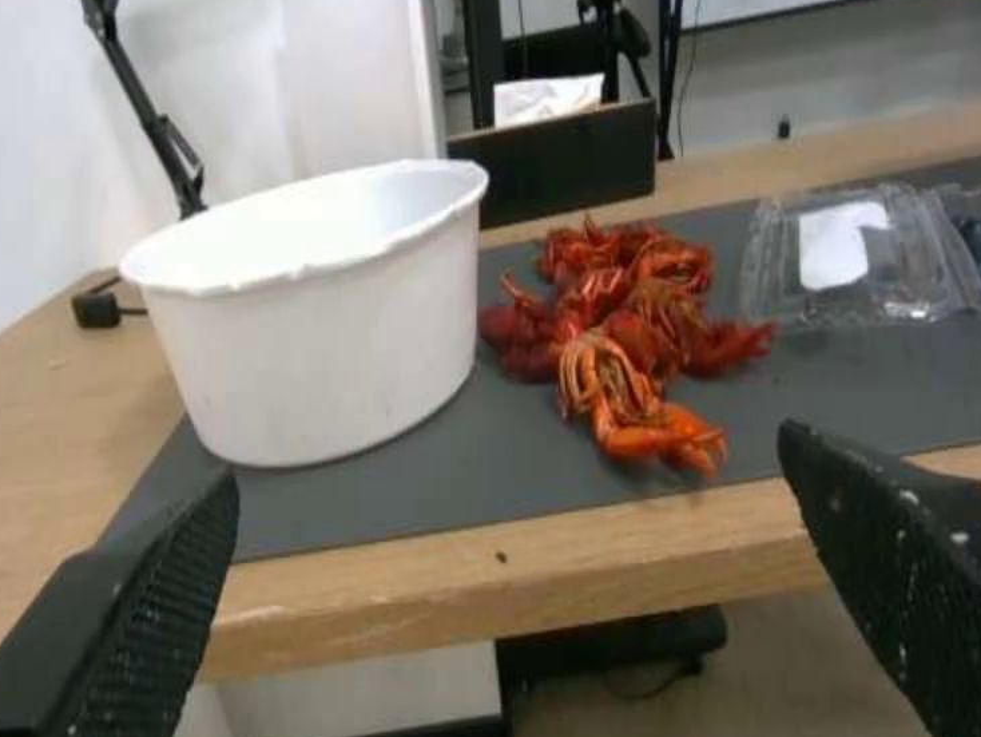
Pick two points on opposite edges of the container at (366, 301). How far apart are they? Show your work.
True size ≈ 17.7 cm
Endpoints: (171, 367), (476, 265)
Size in pixels = √((476 − 171)² + (367 − 265)²) = 322 px
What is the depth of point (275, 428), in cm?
34.9
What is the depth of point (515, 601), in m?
0.27
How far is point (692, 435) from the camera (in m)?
0.29
